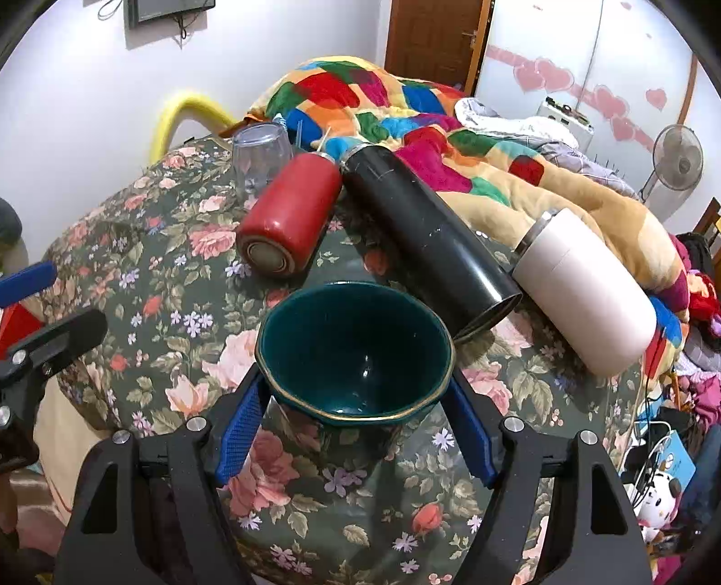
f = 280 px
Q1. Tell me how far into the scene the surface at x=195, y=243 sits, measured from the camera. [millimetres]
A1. 248 millimetres

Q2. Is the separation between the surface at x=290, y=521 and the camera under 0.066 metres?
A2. No

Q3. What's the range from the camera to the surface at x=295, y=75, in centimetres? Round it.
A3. 60 centimetres

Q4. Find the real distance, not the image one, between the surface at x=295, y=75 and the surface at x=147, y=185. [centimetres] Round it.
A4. 53 centimetres

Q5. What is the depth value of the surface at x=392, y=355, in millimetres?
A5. 129 millimetres

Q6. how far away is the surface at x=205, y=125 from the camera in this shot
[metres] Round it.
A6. 1.07 metres

